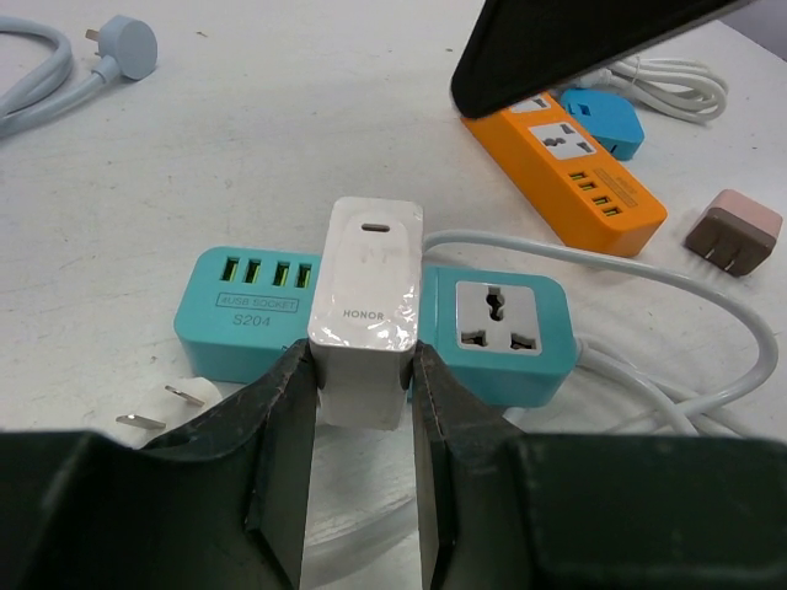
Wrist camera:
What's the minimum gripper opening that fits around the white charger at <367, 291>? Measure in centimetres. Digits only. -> 2.8
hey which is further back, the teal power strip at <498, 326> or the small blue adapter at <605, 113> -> small blue adapter
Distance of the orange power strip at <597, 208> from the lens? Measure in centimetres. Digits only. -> 27.0
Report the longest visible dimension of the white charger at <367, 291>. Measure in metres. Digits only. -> 0.072
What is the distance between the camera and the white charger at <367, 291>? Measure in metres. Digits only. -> 0.133
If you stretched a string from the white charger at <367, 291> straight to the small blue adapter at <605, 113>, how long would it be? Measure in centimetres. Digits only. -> 31.7
